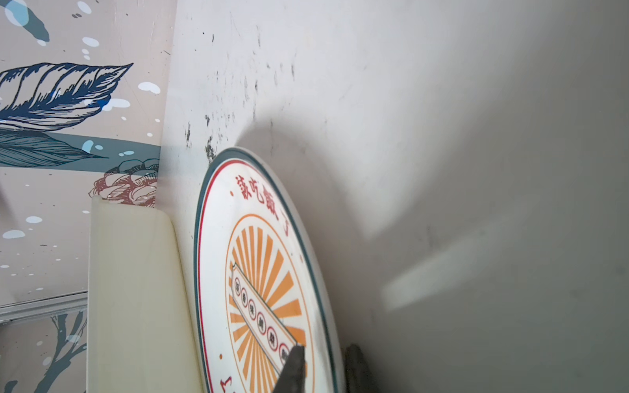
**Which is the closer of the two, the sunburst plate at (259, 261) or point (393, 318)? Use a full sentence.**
In the depth comparison of the sunburst plate at (259, 261) and point (393, 318), the closer one is point (393, 318).

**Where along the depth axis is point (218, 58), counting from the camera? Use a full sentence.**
By my estimate, point (218, 58) is 0.210 meters from the camera.

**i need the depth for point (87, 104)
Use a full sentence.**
From the viewpoint of this photo, point (87, 104) is 0.407 meters away.

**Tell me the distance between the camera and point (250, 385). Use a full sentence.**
Point (250, 385) has a depth from the camera of 0.163 meters.

